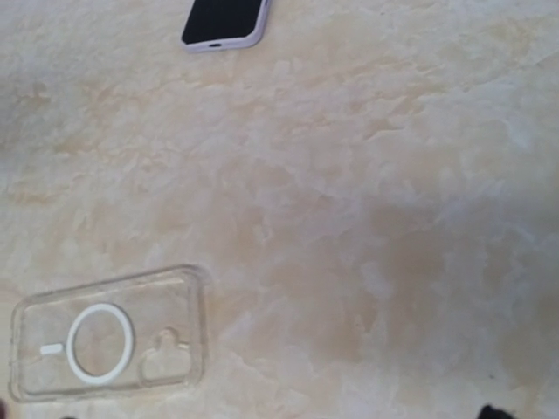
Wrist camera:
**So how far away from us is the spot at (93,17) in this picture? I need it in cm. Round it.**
45 cm

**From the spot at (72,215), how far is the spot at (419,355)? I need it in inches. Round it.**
11 in

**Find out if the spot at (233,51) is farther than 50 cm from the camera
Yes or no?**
no

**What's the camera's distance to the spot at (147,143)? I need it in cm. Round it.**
35 cm

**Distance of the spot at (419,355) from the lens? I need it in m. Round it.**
0.23 m

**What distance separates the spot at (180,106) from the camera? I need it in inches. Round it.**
14 in

